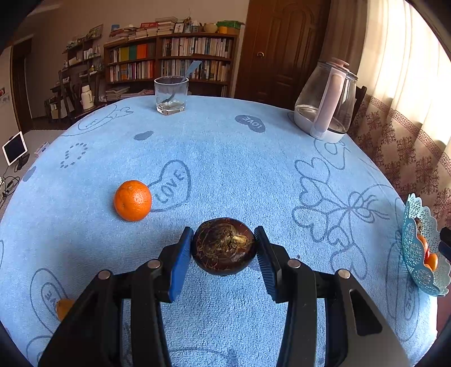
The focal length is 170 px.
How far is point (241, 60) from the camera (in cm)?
149.8
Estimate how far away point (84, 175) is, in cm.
17.9
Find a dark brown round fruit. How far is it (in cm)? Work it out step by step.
Location: (223, 245)
Opposite edges: (198, 227), (247, 265)
Apparent size = √((247 - 198)² + (265 - 227)²) = 62 px
Actual size ≈ 4.0 cm
Depth = focal length × actual size / apparent size = 170 × 4.0 / 62 = 11.0 cm
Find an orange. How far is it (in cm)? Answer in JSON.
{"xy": [132, 196], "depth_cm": 14.0}
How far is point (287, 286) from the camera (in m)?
0.068
